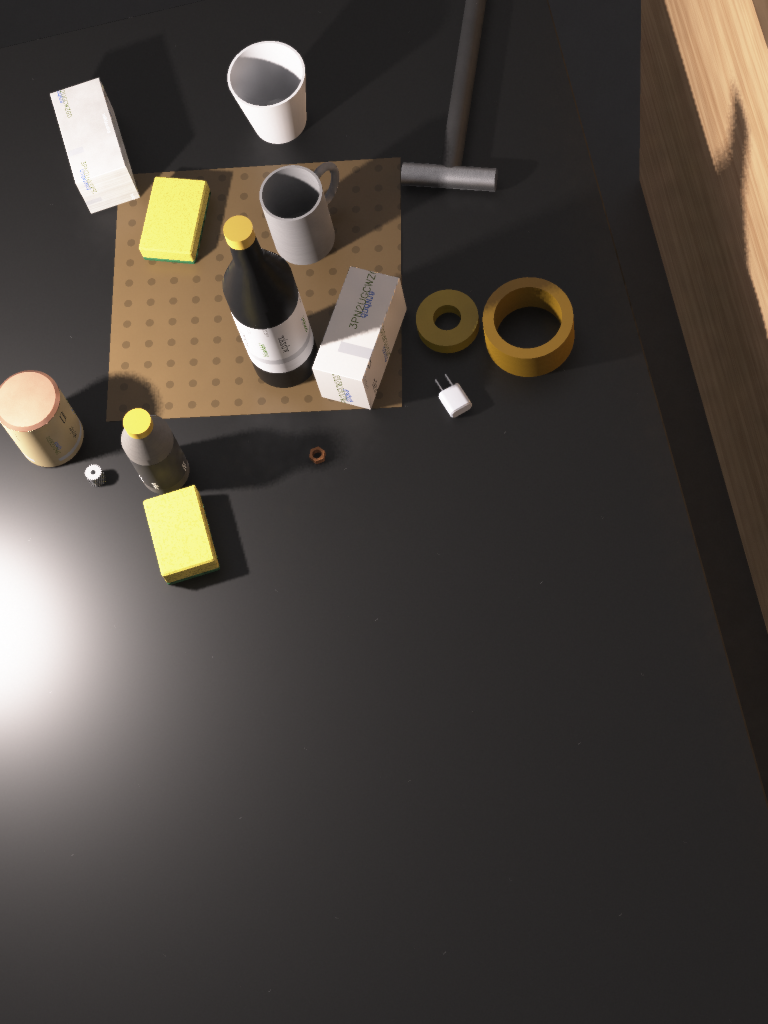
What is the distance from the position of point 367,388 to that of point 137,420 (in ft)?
0.859

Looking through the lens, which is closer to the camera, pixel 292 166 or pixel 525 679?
pixel 525 679

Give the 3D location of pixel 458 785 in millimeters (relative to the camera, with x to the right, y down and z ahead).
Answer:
(78, 285, 2070)

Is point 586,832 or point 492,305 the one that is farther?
point 492,305

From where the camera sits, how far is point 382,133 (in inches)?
93.15

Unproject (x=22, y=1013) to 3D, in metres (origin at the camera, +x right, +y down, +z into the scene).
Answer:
(-0.371, 0.515, 2.037)

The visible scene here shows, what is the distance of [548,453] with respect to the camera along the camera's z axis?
2193 mm

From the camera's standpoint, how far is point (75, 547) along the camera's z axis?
7.276 feet

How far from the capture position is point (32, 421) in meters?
2.157

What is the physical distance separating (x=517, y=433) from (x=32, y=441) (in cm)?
53.6

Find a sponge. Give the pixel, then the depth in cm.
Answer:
[181,535], 217.3 cm

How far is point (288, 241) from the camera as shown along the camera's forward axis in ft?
7.425

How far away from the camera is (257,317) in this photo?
82.41 inches

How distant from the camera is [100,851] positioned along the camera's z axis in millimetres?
2089

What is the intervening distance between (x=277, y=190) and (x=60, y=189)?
29.3cm

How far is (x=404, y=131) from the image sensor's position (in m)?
2.364

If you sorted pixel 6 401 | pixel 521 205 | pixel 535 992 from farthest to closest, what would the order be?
1. pixel 521 205
2. pixel 6 401
3. pixel 535 992

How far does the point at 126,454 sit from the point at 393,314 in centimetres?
34.2
